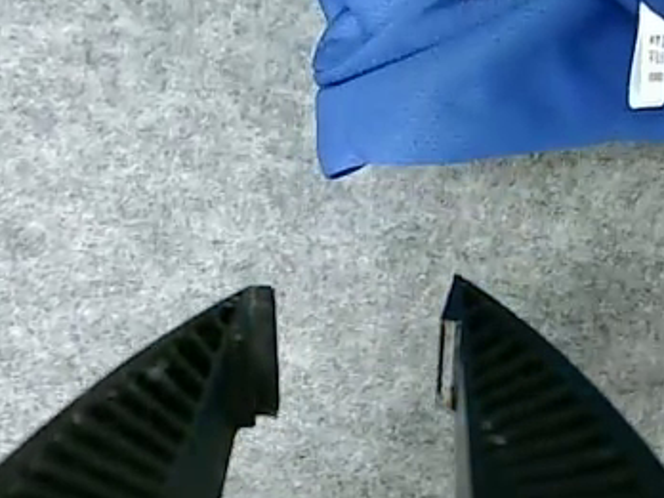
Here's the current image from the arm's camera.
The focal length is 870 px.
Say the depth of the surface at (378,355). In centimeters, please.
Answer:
23.9 cm
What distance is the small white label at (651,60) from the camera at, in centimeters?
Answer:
18.9 cm
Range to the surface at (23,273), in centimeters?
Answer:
22.3 cm
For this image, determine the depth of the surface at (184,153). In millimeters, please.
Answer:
210 mm
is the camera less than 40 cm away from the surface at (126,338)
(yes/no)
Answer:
yes
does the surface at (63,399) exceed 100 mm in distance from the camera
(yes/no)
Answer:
yes
